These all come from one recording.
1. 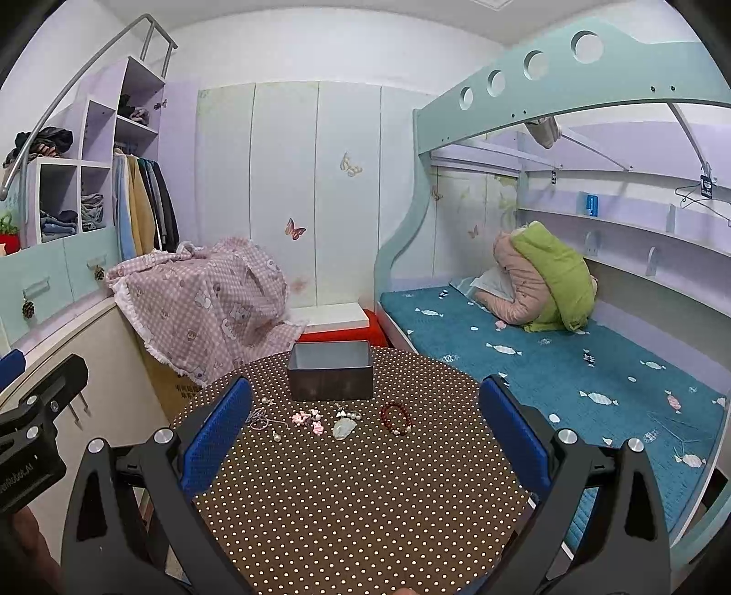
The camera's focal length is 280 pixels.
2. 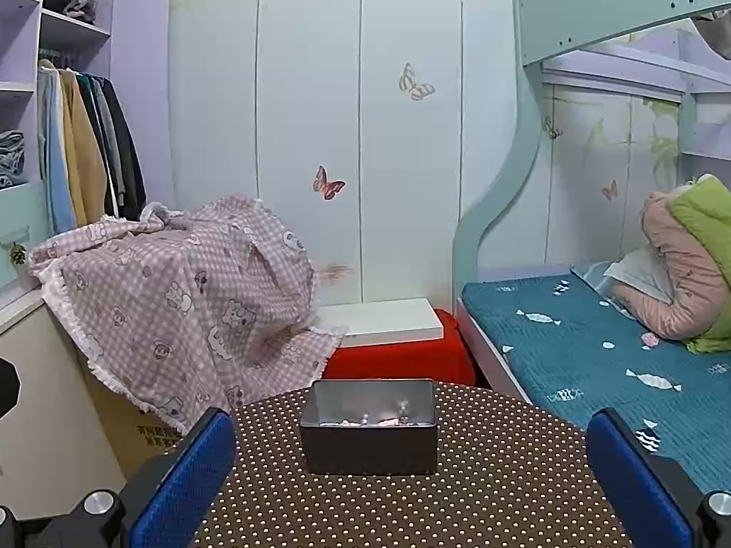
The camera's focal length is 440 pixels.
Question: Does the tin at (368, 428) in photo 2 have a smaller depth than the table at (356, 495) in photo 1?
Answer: No.

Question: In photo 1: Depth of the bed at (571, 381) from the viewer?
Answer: Roughly 0.849m.

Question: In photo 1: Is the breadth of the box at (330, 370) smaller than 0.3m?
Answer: Yes.

